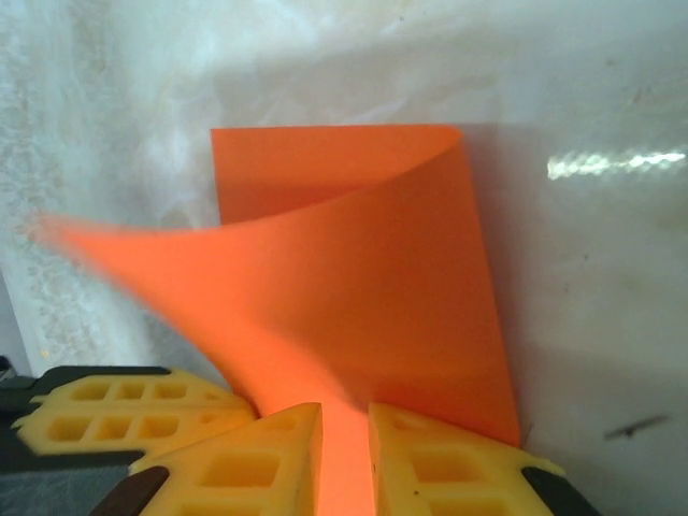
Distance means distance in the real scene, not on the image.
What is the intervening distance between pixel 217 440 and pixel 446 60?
73 mm

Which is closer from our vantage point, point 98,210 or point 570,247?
point 570,247

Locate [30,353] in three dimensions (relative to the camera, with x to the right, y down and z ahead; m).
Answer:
(-0.374, 0.108, 0.498)

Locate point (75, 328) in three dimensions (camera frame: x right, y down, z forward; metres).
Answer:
(-0.192, 0.047, 0.299)

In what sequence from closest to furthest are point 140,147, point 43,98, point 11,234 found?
point 140,147 → point 43,98 → point 11,234

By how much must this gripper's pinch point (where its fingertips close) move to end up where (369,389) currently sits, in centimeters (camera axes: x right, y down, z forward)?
(0.5, -0.6, 0.3)

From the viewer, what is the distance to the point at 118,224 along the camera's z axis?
0.188 meters

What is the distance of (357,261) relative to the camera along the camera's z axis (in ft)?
0.281

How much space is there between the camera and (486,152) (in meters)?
0.067

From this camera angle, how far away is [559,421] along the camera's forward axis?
0.227 ft

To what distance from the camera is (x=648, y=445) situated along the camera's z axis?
0.199 ft

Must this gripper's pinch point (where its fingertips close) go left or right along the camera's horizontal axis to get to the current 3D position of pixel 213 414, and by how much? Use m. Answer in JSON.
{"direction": "left", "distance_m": 0.042}

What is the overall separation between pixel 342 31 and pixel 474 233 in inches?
1.81

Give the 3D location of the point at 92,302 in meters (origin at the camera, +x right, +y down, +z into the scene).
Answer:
(-0.150, 0.024, 0.250)

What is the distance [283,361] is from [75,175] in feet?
0.559

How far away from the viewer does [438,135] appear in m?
0.071

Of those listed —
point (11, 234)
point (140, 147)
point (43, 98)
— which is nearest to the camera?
point (140, 147)

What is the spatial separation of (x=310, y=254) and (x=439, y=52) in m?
0.049

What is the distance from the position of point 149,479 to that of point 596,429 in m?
0.067

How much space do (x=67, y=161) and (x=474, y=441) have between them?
238mm

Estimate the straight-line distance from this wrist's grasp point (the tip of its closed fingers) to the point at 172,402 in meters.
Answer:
0.069

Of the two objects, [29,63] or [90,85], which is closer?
[90,85]

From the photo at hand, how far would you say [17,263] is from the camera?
16.27 inches

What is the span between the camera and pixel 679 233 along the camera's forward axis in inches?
2.07

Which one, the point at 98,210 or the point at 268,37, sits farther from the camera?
the point at 98,210

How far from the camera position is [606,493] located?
0.066m

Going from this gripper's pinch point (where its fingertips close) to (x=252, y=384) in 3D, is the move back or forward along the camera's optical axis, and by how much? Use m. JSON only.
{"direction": "forward", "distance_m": 0.042}
